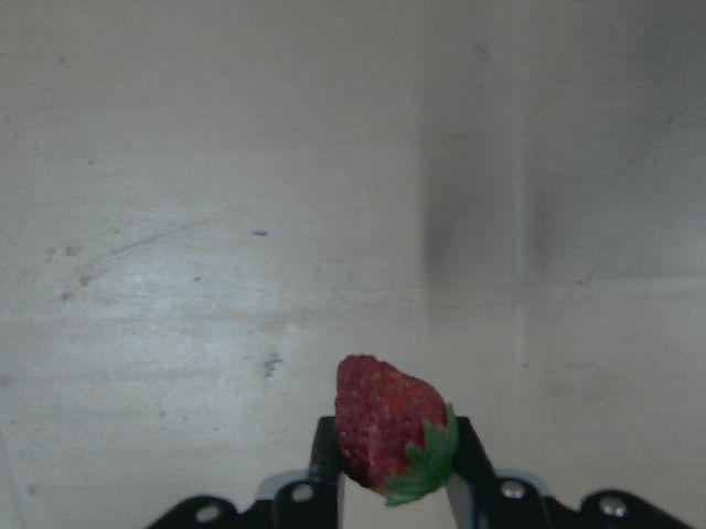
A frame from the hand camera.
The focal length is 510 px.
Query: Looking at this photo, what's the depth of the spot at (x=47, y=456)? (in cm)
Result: 24.4
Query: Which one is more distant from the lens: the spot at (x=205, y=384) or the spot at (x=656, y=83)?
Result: spot at (x=205, y=384)
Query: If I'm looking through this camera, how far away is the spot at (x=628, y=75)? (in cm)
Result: 20.1
